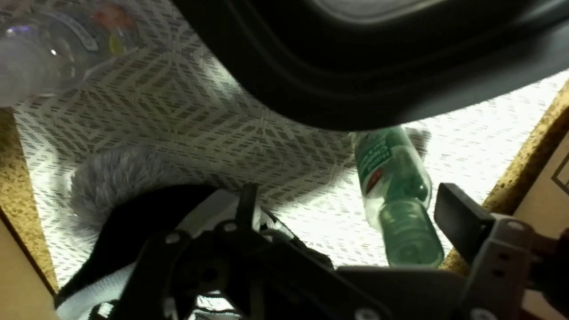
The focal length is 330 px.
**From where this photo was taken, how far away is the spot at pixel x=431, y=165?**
9.4 in from the camera.

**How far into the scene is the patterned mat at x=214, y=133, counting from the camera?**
I'd estimate 9.5 in.

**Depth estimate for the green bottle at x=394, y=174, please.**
The green bottle at x=394, y=174 sits about 6.3 in away.

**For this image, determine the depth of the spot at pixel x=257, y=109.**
About 9.0 in.

